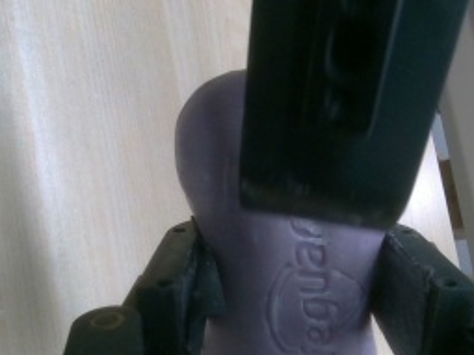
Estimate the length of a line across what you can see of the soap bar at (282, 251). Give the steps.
Actual size ~ 3.4 cm
Opposite edges: (216, 256), (381, 244)
Size in the image = sqrt((381 - 216)**2 + (256 - 244)**2) = 165 px
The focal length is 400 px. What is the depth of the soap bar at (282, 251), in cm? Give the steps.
Depth = focal length * actual size / size in the image = 400 * 3.4 / 165 = 8.2 cm
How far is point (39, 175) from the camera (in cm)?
16.5
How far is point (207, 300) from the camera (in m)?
0.080
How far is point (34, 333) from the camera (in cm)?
15.6
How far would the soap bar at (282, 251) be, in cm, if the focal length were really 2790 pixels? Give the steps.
Depth = focal length * actual size / size in the image = 2790 * 3.4 / 165 = 57.5 cm
